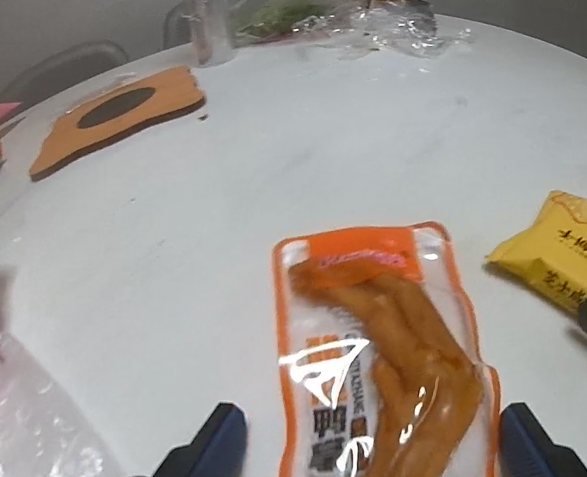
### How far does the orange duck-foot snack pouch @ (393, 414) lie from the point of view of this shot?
Approx. 0.101 meters.

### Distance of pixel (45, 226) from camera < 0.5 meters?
Yes.

